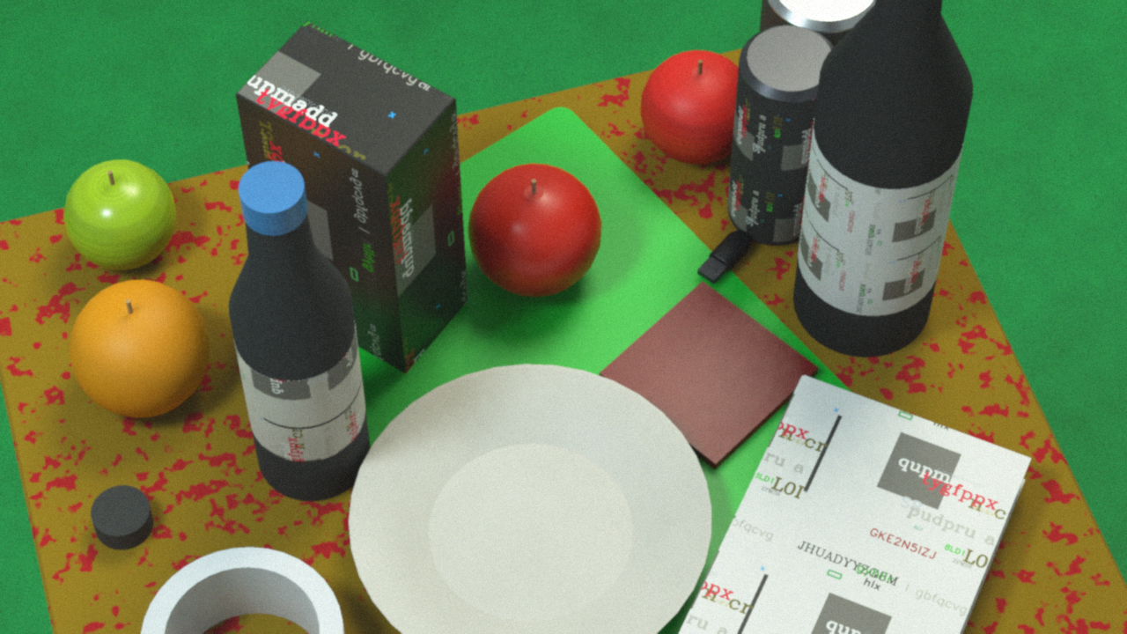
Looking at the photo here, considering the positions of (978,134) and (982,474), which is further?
(978,134)

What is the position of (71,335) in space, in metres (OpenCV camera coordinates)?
(-0.259, 0.010, 1.349)

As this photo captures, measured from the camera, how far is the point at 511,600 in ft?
4.280

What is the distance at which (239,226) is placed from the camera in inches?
57.01

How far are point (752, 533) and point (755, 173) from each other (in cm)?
20.5

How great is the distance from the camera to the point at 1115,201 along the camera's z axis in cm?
261.8

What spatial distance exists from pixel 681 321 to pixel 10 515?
1185 mm

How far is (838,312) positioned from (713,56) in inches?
6.89

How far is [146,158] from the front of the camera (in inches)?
104.56

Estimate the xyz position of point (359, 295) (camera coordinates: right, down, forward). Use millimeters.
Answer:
(-108, -11, 1353)

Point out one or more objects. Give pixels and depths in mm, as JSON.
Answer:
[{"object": "plate", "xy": [530, 509], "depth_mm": 1335}, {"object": "can", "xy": [774, 131], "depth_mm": 1352}]

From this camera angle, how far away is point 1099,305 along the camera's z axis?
2.544 metres

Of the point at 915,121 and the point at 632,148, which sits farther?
the point at 632,148

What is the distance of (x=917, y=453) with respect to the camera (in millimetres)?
1332

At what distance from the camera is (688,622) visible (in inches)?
50.26

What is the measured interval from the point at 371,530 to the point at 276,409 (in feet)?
0.287

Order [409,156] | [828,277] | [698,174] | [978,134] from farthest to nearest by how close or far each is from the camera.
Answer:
[978,134], [698,174], [828,277], [409,156]

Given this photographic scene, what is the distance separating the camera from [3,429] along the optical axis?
2.467 meters
